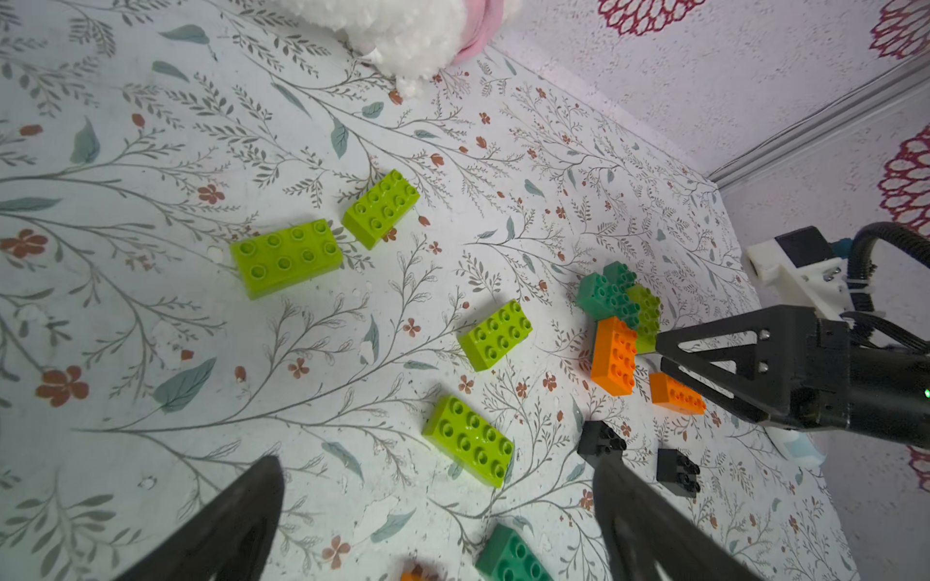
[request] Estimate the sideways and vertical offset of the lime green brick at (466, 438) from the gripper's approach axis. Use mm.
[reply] 17 mm to the right; 103 mm down
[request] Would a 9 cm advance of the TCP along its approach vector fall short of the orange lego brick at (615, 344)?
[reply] yes
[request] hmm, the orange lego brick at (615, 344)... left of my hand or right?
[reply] right
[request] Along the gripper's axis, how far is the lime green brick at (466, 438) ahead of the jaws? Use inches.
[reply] 3.8 in
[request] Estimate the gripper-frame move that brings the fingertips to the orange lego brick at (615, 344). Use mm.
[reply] 169 mm to the right; 101 mm down; 197 mm forward
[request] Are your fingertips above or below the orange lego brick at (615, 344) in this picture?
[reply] below
